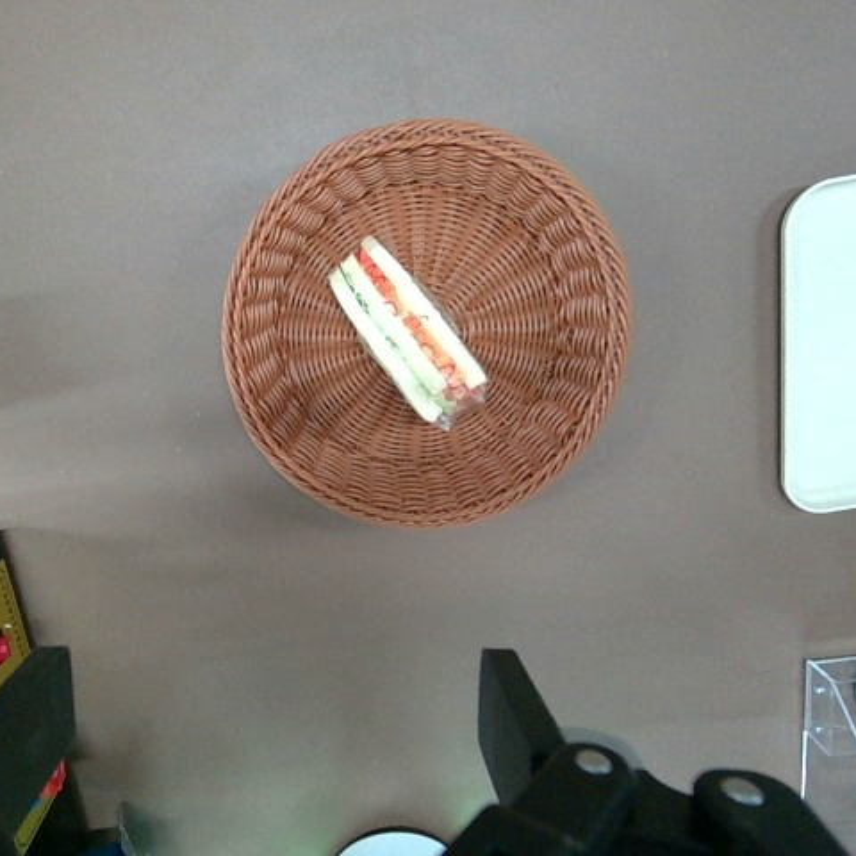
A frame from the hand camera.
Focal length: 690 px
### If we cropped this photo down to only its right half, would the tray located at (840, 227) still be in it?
Yes

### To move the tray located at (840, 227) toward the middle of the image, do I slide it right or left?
Left

